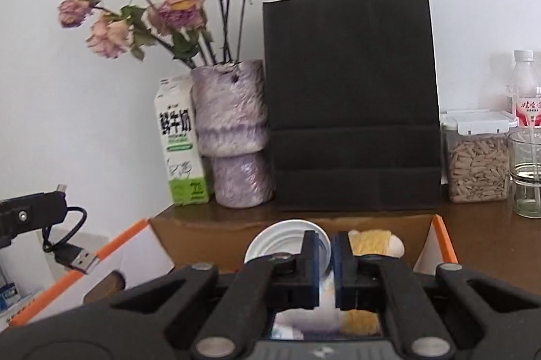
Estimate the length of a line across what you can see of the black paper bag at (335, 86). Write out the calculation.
True size ≈ 25.2 cm
Endpoints: (266, 91), (435, 81)
Size in pixels = sqrt((435 - 266)^2 + (91 - 81)^2) = 169 px
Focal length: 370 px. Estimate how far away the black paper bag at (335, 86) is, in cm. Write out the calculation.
Distance = focal length * true size / size in pixels = 370 * 25.2 / 169 = 55.2 cm
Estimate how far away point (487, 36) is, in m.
0.560
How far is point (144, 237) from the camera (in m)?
0.384
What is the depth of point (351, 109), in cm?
53.5
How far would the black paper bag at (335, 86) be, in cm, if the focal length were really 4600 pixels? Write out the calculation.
Distance = focal length * true size / size in pixels = 4600 * 25.2 / 169 = 685.9 cm
